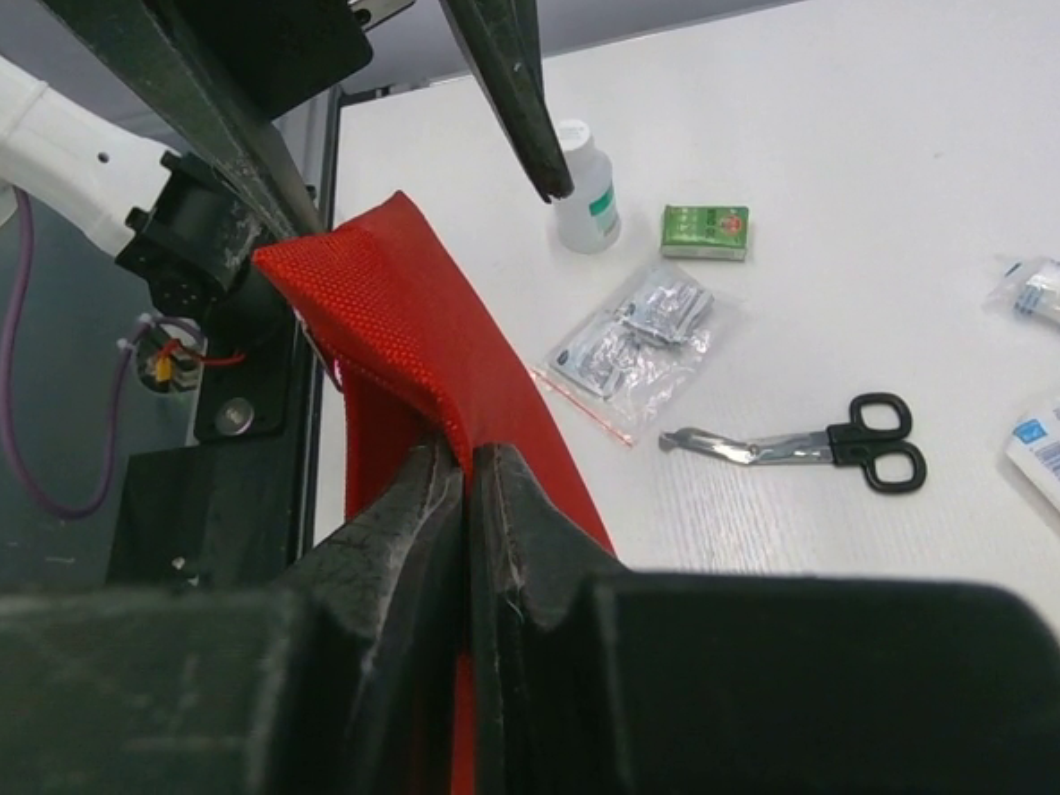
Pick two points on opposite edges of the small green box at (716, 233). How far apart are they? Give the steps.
Actual size ≈ 5.6 cm
Edge pixels: (663, 233), (747, 233)
Size in the image = 747 - 663 = 84 px
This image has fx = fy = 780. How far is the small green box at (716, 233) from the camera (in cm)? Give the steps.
Distance = focal length × actual size / size in the image = 780 × 5.6 / 84 = 52.0 cm
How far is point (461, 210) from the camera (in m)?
0.618
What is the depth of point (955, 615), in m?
0.033
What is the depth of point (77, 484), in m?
0.571
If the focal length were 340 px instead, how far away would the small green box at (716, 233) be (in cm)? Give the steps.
Distance = focal length × actual size / size in the image = 340 × 5.6 / 84 = 22.7 cm
